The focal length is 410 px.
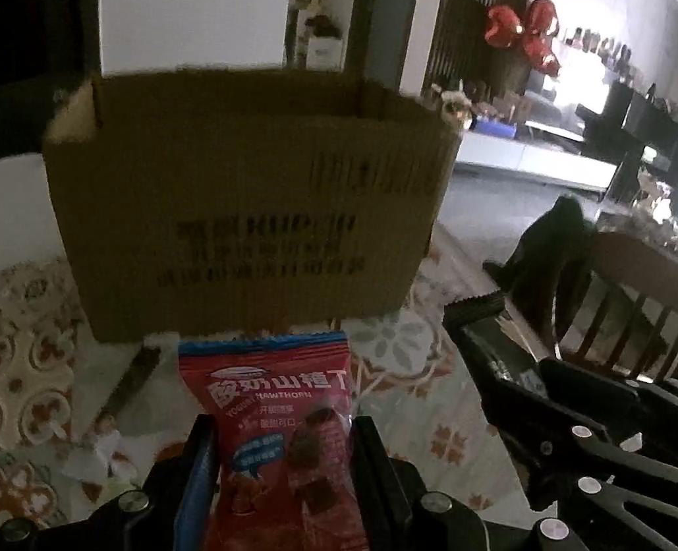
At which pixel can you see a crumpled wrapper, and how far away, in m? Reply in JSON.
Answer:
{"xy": [98, 450], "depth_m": 0.171}

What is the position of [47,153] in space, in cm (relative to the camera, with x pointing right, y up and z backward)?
(-13.5, 6.3, -15.1)

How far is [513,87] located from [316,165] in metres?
2.680

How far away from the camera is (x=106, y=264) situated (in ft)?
0.663

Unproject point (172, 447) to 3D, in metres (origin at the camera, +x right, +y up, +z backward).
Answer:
(-0.093, -0.097, -0.201)

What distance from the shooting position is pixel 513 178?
2.667 m

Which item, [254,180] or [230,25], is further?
[230,25]

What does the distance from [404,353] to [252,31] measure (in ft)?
4.079

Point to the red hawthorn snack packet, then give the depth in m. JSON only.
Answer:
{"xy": [282, 457], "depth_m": 0.099}

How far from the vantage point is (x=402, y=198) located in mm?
240

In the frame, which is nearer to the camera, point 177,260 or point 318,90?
point 177,260

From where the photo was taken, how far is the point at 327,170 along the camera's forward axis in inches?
8.34

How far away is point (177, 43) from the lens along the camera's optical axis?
106.4 cm

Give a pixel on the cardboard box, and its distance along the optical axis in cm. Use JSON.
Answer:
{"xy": [243, 206], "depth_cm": 21.0}

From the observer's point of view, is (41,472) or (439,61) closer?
(41,472)

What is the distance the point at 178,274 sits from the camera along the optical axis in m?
0.225

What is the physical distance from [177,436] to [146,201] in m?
0.133

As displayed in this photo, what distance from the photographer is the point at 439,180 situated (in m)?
0.241

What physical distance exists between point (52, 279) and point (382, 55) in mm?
3092

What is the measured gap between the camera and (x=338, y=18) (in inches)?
122.53
